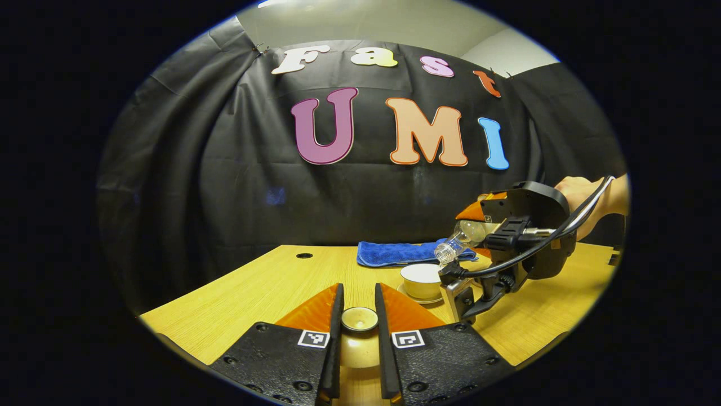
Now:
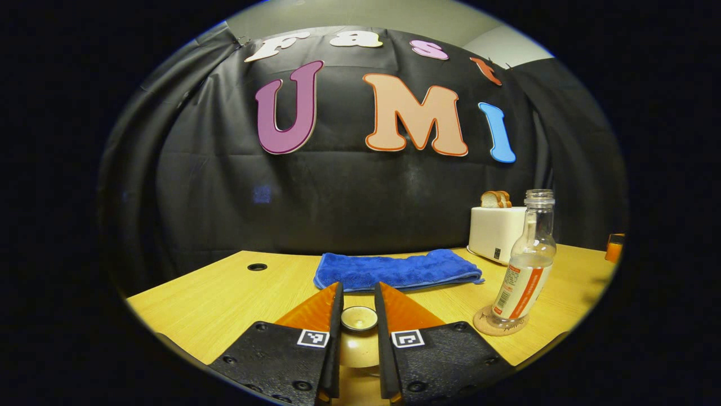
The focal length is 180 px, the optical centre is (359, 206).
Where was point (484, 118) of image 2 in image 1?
[482, 132]
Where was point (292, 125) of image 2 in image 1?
[332, 142]
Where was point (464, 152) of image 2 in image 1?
[464, 163]
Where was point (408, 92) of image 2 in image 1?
[421, 114]
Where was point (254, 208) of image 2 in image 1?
[294, 208]
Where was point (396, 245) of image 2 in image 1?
[412, 236]
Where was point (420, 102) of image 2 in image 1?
[430, 123]
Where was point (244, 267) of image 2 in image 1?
[293, 256]
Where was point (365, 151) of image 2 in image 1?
[389, 164]
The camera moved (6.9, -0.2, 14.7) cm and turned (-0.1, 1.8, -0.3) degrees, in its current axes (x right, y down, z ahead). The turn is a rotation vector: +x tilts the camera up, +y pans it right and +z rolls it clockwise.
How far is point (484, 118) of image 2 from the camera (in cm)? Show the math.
Match in image 1: (482, 132)
Lens distortion: too large to triangulate
Depth ≈ 47.4 cm
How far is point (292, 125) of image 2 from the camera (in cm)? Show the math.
Match in image 1: (332, 142)
Lens distortion: too large to triangulate
Depth ≈ 41.0 cm
